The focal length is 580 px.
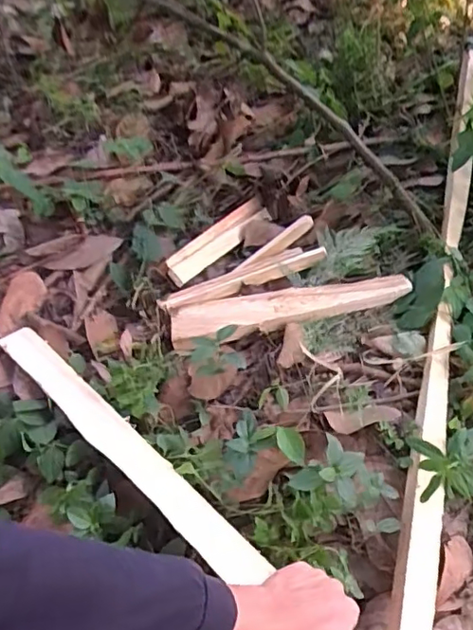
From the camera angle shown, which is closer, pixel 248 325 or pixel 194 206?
pixel 248 325

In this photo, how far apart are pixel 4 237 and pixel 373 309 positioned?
0.583 metres

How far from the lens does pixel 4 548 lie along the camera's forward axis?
330 mm

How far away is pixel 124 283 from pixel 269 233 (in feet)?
0.820

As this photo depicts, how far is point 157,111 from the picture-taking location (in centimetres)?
122.8

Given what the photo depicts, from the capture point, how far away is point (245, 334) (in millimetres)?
826

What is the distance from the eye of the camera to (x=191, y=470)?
655 millimetres

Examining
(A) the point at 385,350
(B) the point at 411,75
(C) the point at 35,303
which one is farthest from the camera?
(B) the point at 411,75

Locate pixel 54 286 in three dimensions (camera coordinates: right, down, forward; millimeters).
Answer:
(-276, -40, 915)

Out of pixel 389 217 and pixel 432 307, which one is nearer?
pixel 432 307

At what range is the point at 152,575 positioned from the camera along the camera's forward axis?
39.2 centimetres

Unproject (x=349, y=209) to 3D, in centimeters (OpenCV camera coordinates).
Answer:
(18.5, -16.9, 95.8)

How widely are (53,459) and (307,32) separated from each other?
1134mm

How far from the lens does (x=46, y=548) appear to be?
34.8 cm

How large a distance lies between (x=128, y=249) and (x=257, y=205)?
242mm

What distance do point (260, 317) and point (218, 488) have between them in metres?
0.265

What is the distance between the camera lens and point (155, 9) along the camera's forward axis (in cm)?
130.9

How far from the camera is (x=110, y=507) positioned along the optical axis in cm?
61.0

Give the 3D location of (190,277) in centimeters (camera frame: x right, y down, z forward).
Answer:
(-7.1, -5.7, 92.5)

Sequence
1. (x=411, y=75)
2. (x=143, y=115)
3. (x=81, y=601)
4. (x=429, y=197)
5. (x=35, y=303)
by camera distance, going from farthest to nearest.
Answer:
1. (x=411, y=75)
2. (x=143, y=115)
3. (x=429, y=197)
4. (x=35, y=303)
5. (x=81, y=601)

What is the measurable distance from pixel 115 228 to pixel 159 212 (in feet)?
0.264

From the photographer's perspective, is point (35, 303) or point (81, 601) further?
point (35, 303)

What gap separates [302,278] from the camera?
34.80 inches
